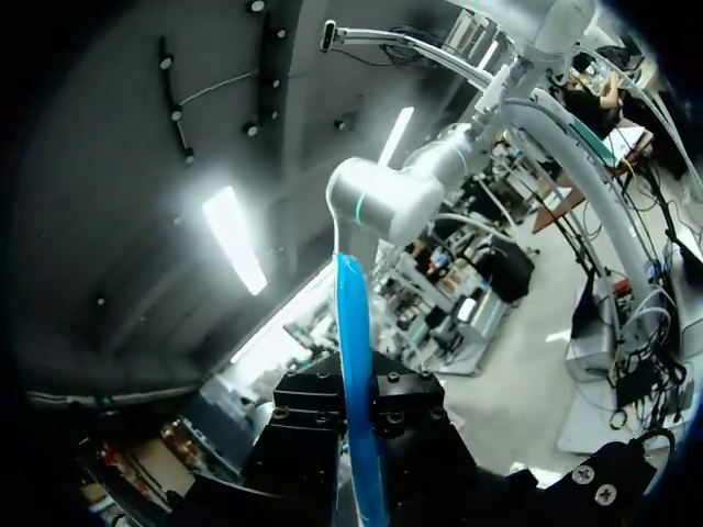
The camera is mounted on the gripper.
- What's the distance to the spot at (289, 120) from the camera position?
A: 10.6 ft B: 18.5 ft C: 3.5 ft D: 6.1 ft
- D
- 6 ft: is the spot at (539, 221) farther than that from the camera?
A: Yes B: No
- B
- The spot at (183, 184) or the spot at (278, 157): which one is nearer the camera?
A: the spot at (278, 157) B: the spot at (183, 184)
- B
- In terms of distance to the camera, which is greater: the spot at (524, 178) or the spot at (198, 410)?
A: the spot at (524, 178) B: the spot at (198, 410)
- A
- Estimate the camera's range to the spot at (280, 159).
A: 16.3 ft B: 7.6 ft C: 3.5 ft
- B
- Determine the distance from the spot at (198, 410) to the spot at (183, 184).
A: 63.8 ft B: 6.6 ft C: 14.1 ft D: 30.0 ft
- B
